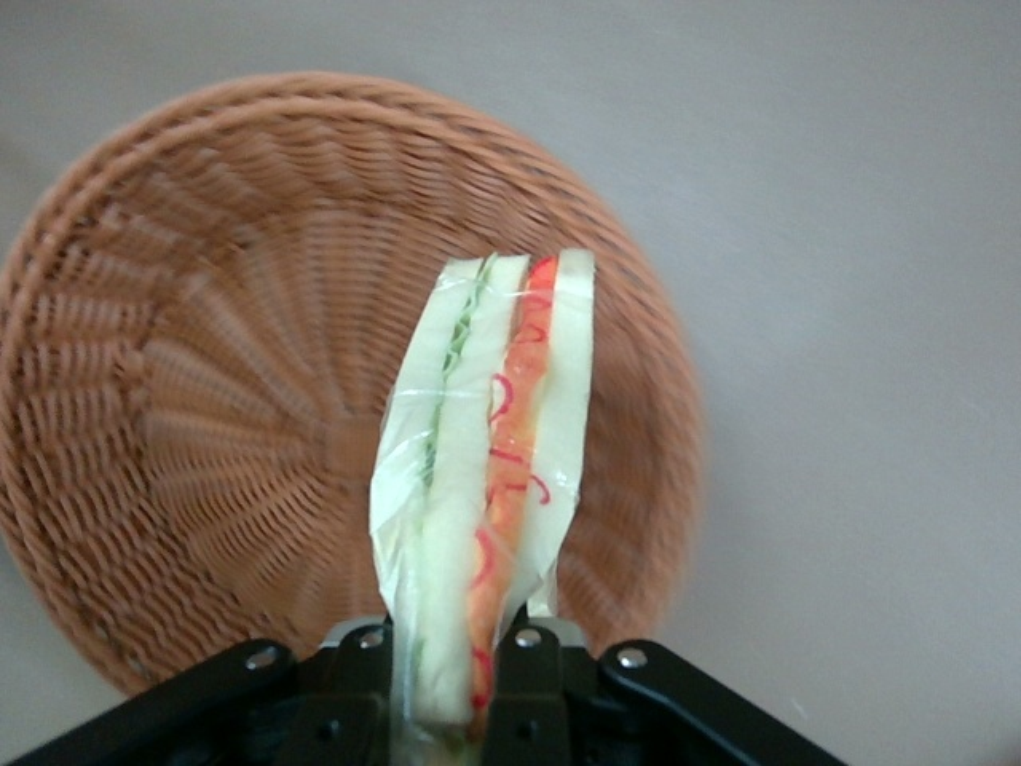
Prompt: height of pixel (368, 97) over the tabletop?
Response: 5.3 cm

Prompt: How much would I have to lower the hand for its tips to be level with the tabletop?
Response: 13.2 cm

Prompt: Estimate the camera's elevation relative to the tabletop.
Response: 27.9 cm

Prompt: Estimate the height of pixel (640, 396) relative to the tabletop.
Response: 3.8 cm

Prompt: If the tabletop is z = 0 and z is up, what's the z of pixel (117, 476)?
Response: 2.0 cm

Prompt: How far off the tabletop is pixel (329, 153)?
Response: 3.6 cm

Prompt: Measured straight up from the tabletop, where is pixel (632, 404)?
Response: 3.3 cm

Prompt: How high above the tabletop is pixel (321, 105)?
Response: 5.3 cm

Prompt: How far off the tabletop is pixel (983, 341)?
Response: 0.0 cm

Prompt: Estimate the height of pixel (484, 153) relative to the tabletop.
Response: 5.3 cm

